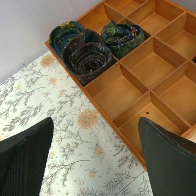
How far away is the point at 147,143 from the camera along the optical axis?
0.125 metres

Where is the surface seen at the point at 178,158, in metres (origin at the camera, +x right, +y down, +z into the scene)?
(0.035, 0.027, 0.077)

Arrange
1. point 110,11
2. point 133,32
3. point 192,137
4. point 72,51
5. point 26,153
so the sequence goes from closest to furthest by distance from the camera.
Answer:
point 26,153
point 192,137
point 133,32
point 72,51
point 110,11

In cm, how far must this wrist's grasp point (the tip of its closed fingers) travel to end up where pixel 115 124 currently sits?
15.8

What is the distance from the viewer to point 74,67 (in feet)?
1.129

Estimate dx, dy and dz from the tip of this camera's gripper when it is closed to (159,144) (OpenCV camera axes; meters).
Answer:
(0.037, 0.007, -0.048)

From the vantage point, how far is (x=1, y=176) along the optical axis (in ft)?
0.227

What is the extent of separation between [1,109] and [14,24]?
19.9 cm

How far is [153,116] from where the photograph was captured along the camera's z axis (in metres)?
0.315

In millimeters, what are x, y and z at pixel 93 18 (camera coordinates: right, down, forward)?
(-12, -197, 436)

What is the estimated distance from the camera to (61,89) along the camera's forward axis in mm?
401

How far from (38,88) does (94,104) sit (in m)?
0.181

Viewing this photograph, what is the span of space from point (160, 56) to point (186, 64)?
70mm

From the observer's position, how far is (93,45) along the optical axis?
0.353 meters

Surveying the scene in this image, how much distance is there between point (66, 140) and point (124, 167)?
12.2 centimetres

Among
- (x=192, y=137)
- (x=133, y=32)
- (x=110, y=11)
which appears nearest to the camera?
(x=192, y=137)

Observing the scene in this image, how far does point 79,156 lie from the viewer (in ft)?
1.057

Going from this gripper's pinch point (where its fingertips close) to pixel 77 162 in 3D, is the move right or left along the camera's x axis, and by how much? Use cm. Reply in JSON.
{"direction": "left", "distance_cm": 3.7}

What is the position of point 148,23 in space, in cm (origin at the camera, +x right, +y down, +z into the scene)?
(11.7, -17.4, 41.3)

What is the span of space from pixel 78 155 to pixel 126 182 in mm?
98

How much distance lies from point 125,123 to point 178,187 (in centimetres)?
24.4

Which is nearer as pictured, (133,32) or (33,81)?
(133,32)

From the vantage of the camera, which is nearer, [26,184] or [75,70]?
[26,184]

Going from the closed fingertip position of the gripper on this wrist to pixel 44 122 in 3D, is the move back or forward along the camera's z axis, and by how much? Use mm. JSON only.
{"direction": "back", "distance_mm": 24}

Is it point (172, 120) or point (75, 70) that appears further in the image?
point (75, 70)

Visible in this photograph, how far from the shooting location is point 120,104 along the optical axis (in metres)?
0.342

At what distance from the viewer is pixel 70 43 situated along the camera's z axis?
0.351 metres
